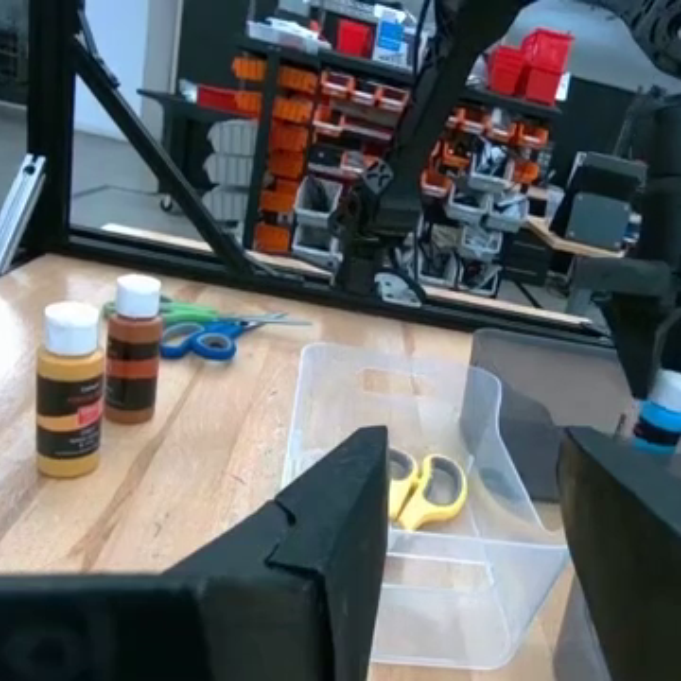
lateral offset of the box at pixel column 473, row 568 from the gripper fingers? Something like 1.5 cm right.
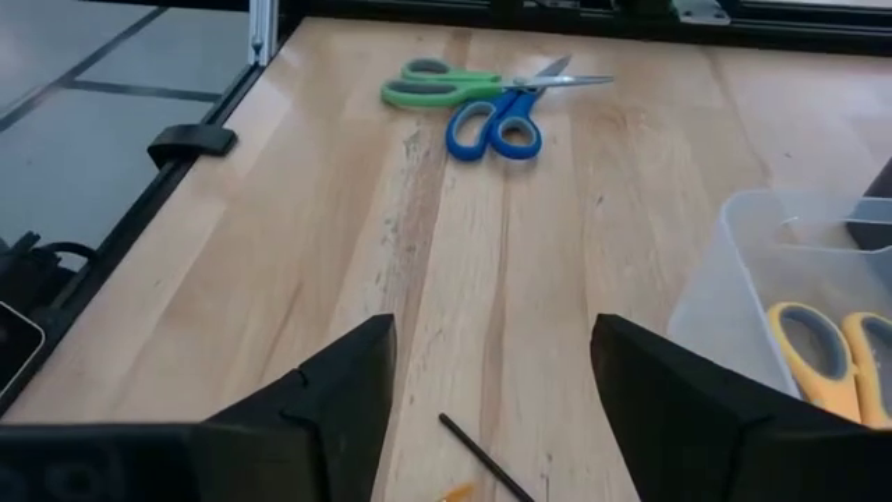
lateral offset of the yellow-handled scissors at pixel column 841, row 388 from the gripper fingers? Something like 17.2 cm right.
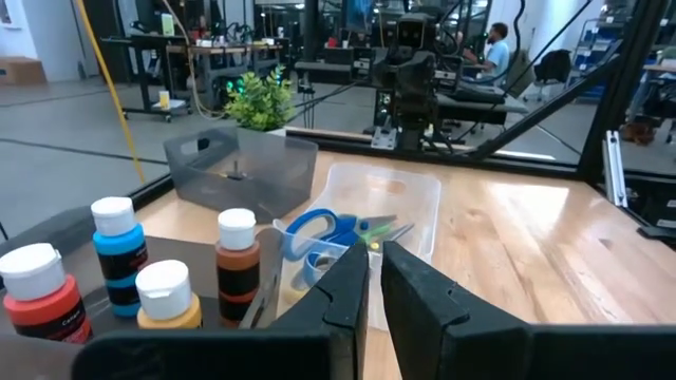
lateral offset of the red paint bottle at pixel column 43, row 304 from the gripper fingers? Something like 18.5 cm left.
